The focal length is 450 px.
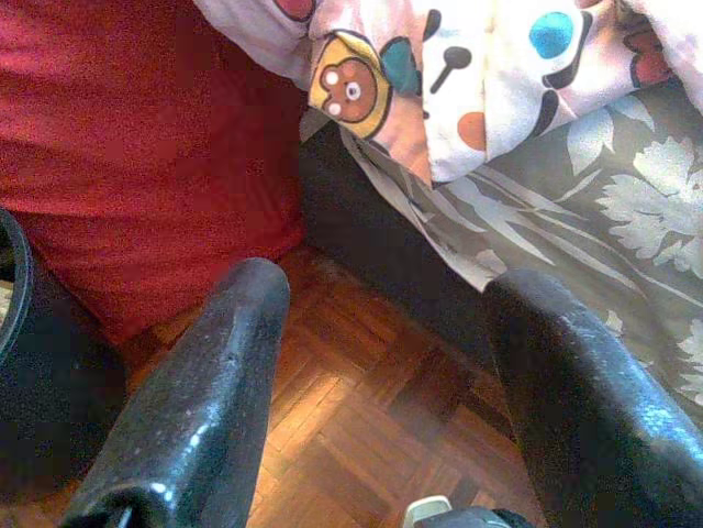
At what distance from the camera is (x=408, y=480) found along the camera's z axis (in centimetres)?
54.3

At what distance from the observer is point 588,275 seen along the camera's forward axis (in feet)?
1.211

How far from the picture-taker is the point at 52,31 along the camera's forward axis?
334 millimetres

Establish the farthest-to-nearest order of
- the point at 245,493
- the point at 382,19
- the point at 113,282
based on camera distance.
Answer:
the point at 113,282 > the point at 382,19 > the point at 245,493

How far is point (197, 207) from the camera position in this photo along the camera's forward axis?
0.530 metres

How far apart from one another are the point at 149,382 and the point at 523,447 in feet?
0.218

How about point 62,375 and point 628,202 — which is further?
point 62,375

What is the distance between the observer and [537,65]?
0.873 feet

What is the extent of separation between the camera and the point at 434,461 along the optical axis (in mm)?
552

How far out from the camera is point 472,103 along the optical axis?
0.944 ft

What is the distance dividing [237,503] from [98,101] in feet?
1.383

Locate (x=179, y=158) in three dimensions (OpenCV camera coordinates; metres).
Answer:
(-0.185, -0.113, 0.476)

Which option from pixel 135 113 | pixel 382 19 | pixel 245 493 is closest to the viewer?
pixel 245 493

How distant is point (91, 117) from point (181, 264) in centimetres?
21.5

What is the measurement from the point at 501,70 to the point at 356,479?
478 mm

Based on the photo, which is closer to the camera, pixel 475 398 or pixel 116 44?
pixel 116 44

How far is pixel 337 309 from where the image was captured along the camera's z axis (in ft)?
2.152

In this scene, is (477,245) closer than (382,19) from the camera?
No

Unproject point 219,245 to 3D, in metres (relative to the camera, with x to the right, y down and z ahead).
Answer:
(-0.176, -0.024, 0.587)

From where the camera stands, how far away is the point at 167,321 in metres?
0.628

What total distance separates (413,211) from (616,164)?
0.190 m

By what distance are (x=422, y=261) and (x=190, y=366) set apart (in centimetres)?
44.8

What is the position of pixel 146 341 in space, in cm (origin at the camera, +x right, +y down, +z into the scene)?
(-28.6, 10.7, 61.6)
